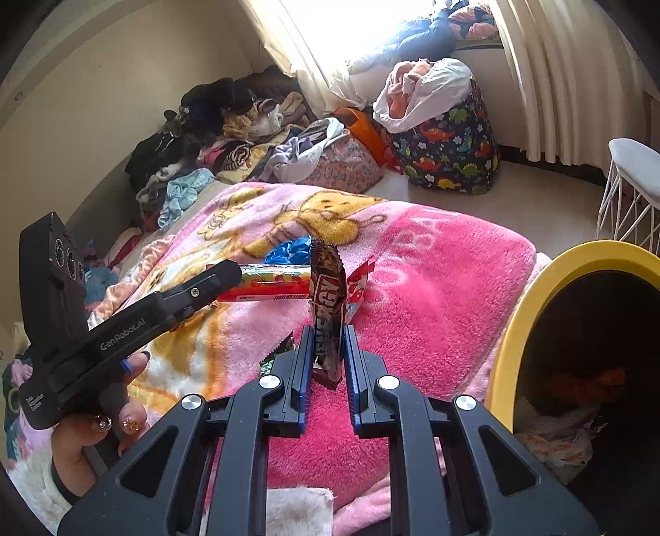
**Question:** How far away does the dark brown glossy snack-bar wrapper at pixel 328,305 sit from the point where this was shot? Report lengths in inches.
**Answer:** It's roughly 4.3 in from the lens.

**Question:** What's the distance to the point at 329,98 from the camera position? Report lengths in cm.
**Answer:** 140.2 cm.

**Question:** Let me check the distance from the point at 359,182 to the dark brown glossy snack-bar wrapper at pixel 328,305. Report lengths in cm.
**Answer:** About 138.8 cm apart.

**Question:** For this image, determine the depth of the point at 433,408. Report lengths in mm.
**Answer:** Maybe 72 mm.

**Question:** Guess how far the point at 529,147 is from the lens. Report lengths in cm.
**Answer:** The camera is 76.2 cm from the point at 529,147.

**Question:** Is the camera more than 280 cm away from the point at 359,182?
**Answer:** No

